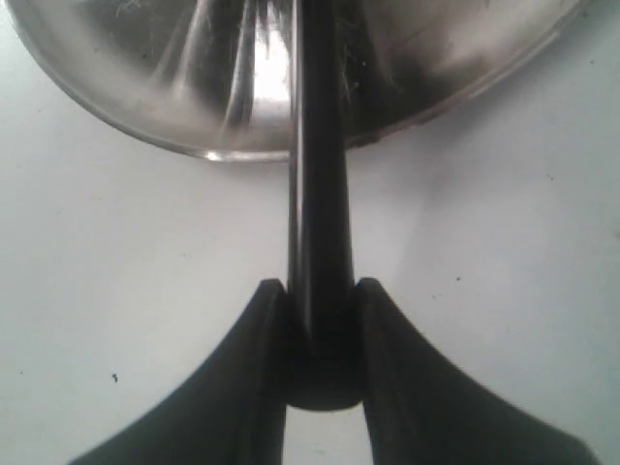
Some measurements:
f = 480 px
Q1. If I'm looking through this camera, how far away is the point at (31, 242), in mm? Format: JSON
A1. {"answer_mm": 216}

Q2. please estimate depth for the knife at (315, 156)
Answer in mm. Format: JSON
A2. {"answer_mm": 120}

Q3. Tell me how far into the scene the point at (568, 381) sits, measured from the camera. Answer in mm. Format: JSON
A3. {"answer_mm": 148}

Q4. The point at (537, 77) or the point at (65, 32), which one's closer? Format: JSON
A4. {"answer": "point at (537, 77)"}

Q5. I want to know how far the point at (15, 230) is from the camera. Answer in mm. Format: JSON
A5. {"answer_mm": 219}

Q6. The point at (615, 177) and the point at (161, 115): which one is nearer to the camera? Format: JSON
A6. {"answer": "point at (615, 177)"}

